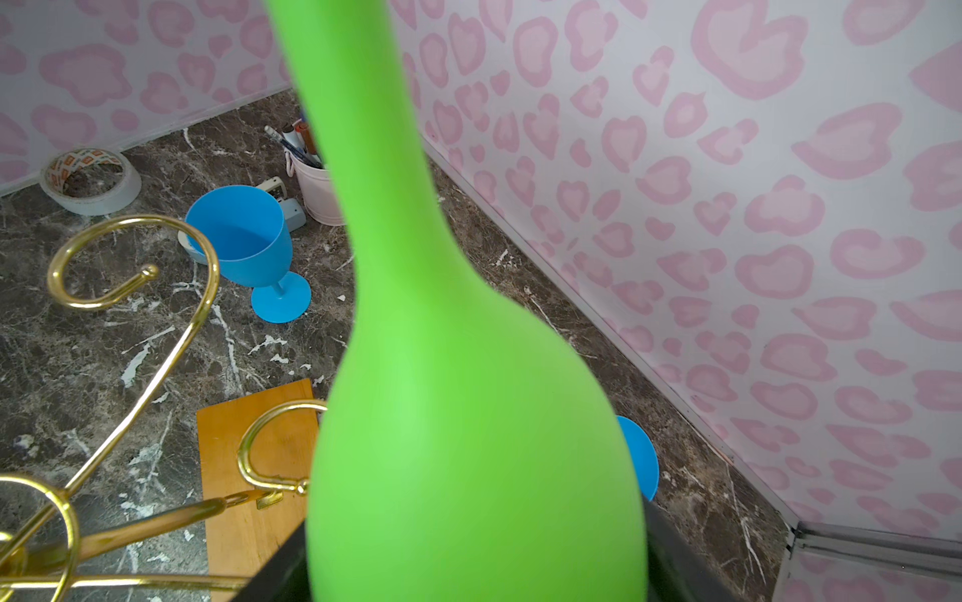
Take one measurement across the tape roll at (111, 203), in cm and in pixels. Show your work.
Actual span ≈ 9.4 cm
Edges: (90, 148), (90, 215)
Span in the image = 215 - 148 = 67 px
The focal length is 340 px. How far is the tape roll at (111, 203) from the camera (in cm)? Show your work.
Distance from the camera = focal length · actual span / span in the image = 340 · 9.4 / 67 = 47.7 cm
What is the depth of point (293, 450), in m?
0.391
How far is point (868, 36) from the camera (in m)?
0.263
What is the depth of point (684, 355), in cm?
54.8
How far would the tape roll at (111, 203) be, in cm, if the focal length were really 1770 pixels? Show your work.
Distance from the camera = focal length · actual span / span in the image = 1770 · 9.4 / 67 = 248.3 cm
